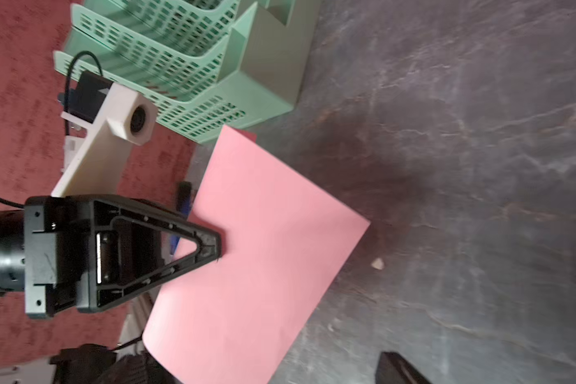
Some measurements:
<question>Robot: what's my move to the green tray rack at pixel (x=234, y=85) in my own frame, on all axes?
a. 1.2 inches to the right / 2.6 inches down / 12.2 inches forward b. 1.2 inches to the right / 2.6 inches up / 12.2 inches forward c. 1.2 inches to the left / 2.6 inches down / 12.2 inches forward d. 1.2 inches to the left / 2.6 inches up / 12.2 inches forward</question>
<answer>d</answer>
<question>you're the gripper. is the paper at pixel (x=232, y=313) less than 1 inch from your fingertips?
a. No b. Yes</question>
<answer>a</answer>
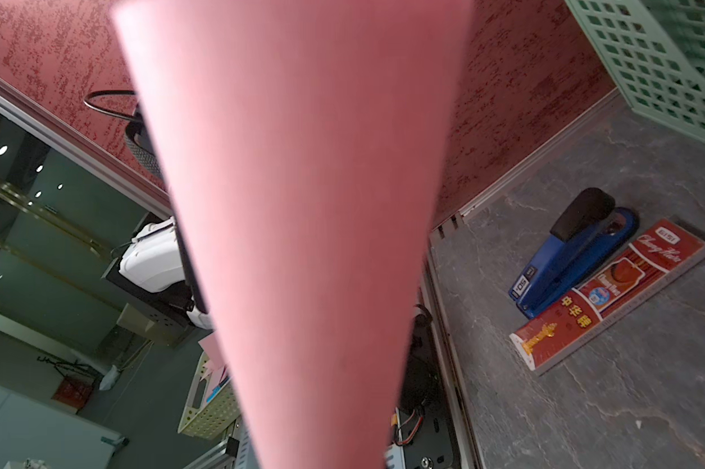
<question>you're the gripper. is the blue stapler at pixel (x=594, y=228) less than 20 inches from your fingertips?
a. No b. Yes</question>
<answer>b</answer>
